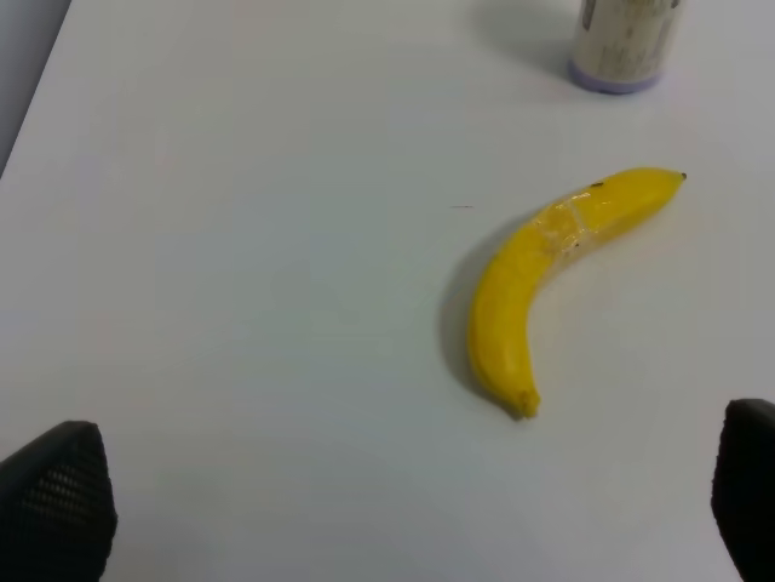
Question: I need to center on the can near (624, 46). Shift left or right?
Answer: Right.

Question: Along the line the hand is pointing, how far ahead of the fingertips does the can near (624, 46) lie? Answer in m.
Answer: 0.380 m.

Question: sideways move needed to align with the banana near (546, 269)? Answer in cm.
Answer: 8.4 cm right.

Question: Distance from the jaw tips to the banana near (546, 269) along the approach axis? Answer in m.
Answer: 0.270 m.

